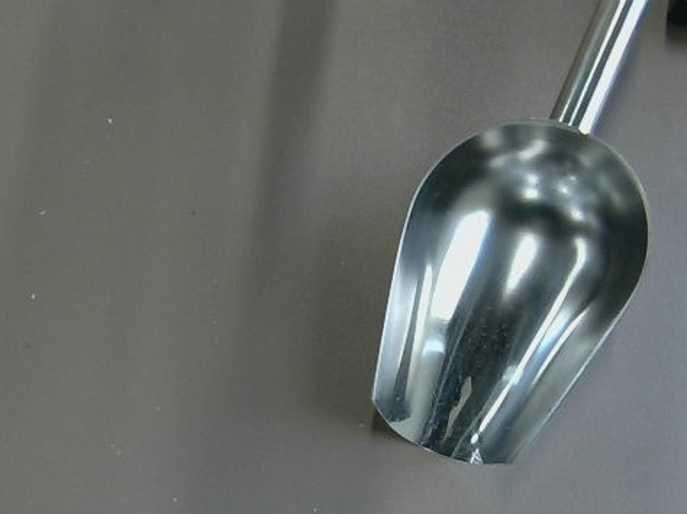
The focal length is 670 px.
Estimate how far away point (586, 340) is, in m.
0.281
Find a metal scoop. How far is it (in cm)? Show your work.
Position in the image: (515, 297)
Edge pixels: (414, 195), (646, 253)
Span in the image = √((646 − 414)² + (253 − 195)²) = 239 px
True span ≈ 9.6 cm
Depth = focal length × true span / span in the image = 670 × 9.6 / 239 = 26.9 cm
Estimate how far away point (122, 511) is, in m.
0.322
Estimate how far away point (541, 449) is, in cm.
30.5
